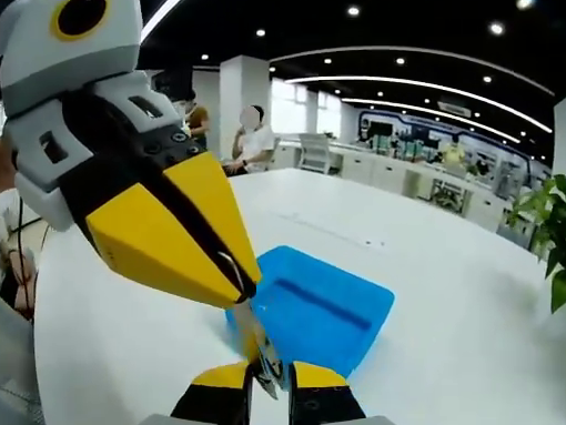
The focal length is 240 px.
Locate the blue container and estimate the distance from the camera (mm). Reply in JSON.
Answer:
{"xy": [337, 310], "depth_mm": 273}

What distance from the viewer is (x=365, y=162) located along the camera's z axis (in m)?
2.474

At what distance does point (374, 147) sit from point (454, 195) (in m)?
1.960

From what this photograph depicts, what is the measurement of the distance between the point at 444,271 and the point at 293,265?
0.318 metres

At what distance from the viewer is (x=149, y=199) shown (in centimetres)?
6.0

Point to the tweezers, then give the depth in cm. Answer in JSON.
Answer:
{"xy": [261, 354], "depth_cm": 8.0}

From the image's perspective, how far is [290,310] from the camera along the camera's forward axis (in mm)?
272

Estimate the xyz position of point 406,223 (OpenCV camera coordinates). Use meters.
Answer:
(0.349, 0.020, 0.599)

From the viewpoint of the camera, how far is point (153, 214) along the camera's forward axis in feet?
0.193

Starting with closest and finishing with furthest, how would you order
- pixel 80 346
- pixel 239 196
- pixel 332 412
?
pixel 332 412, pixel 80 346, pixel 239 196

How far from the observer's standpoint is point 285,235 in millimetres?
476

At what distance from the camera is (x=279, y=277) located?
0.327 m

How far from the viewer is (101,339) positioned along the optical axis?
18.6 cm

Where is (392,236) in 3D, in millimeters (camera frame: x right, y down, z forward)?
(257, 50, 509)

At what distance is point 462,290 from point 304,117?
18.331ft

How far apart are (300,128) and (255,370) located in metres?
5.668

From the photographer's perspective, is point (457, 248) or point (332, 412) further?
point (457, 248)

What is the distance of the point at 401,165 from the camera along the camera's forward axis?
2.246 meters

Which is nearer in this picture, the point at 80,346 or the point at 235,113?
the point at 80,346
